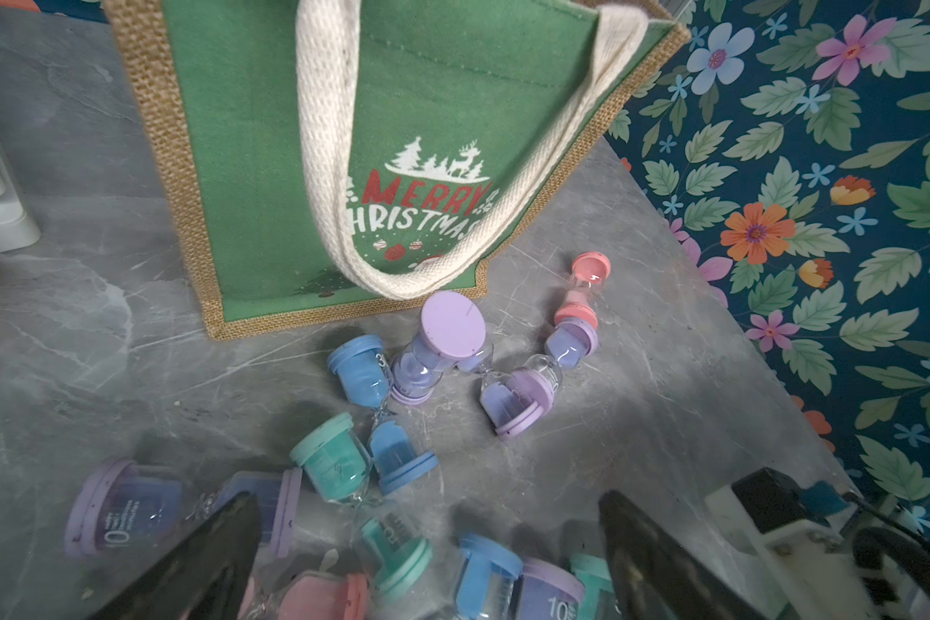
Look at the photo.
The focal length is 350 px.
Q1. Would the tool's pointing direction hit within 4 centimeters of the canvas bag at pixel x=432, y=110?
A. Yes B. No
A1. B. No

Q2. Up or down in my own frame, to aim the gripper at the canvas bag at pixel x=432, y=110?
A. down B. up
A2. B. up

